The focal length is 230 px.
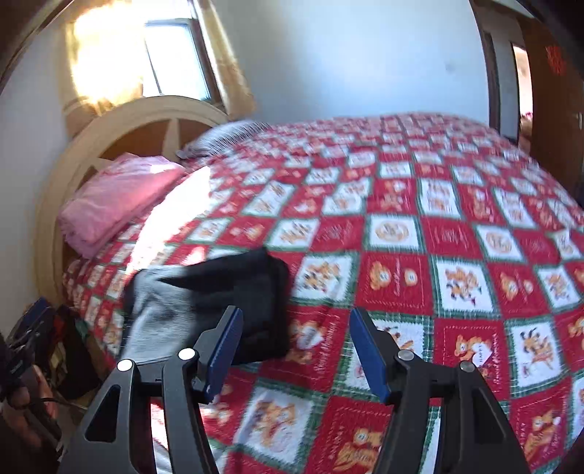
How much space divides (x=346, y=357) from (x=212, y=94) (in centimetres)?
214.6

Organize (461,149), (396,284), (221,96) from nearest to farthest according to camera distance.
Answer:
(396,284), (461,149), (221,96)

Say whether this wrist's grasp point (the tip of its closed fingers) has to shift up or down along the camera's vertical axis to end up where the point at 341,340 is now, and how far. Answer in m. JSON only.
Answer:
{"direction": "down", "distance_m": 0.058}

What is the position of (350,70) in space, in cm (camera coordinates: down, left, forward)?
(-173.1, -53.2, 158.7)

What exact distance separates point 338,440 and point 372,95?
2398 mm

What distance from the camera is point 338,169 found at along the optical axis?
56.6cm

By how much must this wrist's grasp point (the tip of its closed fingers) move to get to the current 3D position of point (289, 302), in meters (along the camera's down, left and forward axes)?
(0.029, 0.007, 0.149)

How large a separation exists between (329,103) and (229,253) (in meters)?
2.179

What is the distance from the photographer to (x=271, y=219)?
443 millimetres

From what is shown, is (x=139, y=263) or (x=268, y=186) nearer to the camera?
(x=139, y=263)

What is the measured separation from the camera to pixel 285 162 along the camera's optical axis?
68.4 centimetres

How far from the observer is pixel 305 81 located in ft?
5.880

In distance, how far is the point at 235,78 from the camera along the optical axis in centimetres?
145.6

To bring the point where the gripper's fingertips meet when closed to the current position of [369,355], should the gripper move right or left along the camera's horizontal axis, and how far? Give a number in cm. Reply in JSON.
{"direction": "right", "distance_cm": 2.9}

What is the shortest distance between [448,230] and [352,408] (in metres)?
0.294

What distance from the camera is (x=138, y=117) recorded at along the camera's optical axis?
0.904 meters

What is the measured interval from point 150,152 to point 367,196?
1294mm

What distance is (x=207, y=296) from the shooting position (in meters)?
0.266

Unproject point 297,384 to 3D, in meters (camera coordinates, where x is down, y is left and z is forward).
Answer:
(0.135, -0.003, 0.198)

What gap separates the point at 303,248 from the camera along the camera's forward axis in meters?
0.354

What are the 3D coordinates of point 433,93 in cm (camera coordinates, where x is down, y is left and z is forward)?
(-151.0, -133.5, 144.2)

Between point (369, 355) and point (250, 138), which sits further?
point (250, 138)

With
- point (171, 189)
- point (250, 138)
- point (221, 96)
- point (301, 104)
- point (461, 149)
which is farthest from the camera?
point (301, 104)

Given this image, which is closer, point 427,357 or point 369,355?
point 369,355

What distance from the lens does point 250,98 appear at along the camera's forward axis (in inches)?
62.56

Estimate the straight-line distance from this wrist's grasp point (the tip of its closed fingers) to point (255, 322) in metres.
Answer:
0.100

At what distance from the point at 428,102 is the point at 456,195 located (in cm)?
201.0
